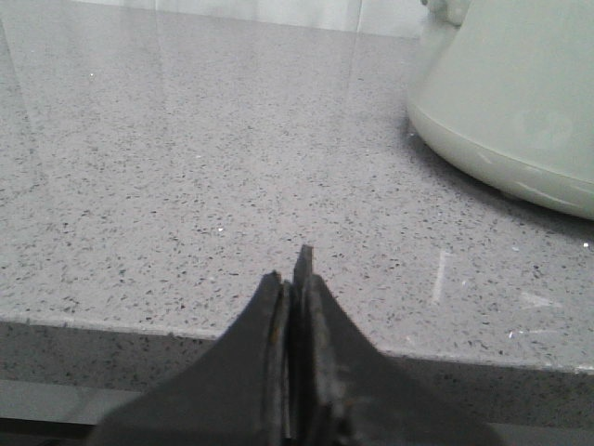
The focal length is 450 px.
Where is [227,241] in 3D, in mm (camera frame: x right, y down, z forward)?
(-36, 20, 234)

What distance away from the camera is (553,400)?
0.613 ft

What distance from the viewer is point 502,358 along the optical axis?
183 mm

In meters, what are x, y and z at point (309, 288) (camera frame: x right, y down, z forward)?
(0.003, 0.021, 0.110)

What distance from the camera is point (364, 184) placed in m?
0.299

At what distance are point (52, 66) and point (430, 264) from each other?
412mm

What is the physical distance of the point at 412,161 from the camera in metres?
0.337

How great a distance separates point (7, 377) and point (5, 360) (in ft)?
0.034

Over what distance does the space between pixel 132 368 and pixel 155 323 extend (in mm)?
22

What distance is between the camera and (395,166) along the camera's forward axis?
0.326 meters

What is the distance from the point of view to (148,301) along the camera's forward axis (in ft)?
0.633

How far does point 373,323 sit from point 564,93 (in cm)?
15.4

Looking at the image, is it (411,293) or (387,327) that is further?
(411,293)

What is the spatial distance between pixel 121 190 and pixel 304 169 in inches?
4.62

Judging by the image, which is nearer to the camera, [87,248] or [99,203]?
[87,248]

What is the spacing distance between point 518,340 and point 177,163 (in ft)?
0.723

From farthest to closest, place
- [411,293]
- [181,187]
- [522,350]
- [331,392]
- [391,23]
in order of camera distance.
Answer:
[391,23]
[181,187]
[411,293]
[522,350]
[331,392]

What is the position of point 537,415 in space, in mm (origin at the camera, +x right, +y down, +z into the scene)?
(100, 88, 190)

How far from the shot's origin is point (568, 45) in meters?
0.226

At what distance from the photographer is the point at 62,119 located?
13.62 inches

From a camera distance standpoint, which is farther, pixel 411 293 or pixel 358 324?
pixel 411 293

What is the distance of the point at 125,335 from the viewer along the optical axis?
0.180 m

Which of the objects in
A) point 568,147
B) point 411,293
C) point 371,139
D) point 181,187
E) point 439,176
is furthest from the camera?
point 371,139
